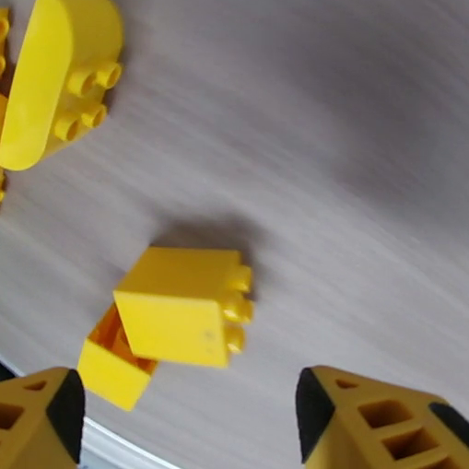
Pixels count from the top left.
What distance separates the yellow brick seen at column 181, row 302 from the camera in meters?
0.122 m

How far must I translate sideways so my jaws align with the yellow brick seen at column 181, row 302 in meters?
left: 0.007 m

